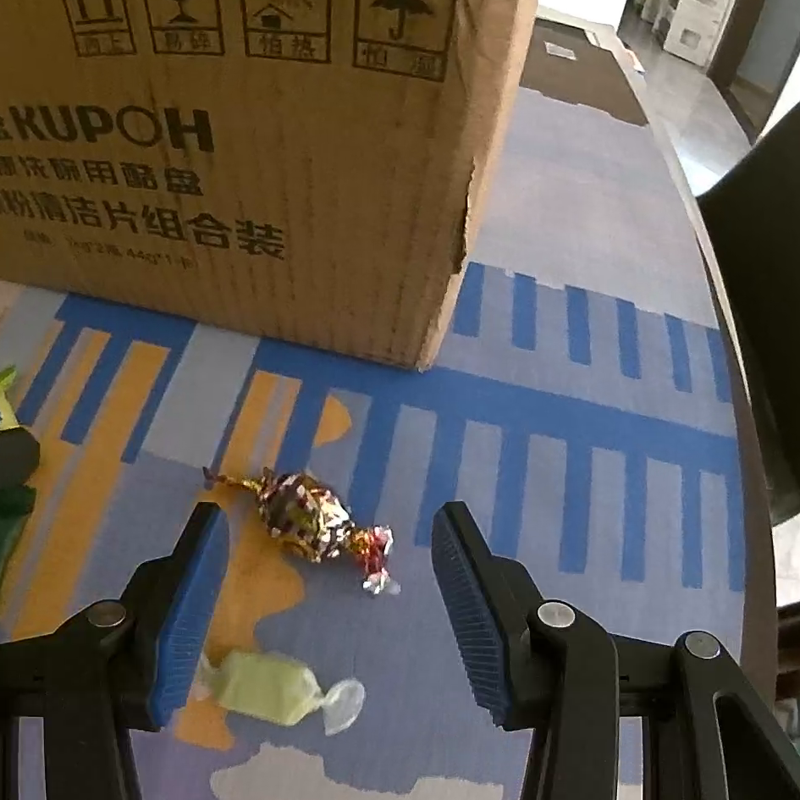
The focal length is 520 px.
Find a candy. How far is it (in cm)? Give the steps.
Position in the image: (301, 510)
Opposite edges: (287, 550), (330, 488)
Size in pixels = √((330 − 287)² + (550 − 488)²) = 75 px
Actual size ≈ 2.1 cm
Distance = focal length × actual size ÷ size in pixels = 520 × 2.1 ÷ 75 = 14.6 cm
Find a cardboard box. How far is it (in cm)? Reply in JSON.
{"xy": [221, 91], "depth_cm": 9.6}
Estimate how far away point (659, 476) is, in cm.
15.7
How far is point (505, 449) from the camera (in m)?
0.164
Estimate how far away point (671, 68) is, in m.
2.152
